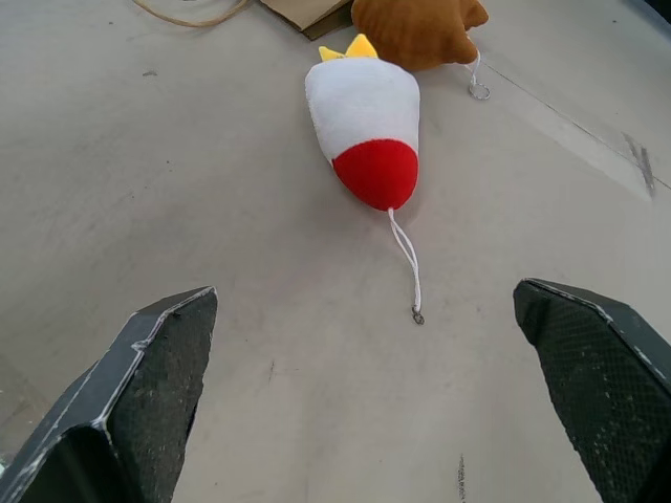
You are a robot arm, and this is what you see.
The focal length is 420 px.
How far off is the surface at (141, 357) from whoever took this picture?
6.6 centimetres, roughly.

Figure out whether the surface at (389, 259) or the surface at (264, 425) is nearer the camera.
The surface at (264, 425) is in front.

Please report the distance between the lens and the surface at (154, 113).
Around 24.1 centimetres.

Please tell me the depth of the surface at (82, 319) as seen from the camera.
18.1 centimetres or so.

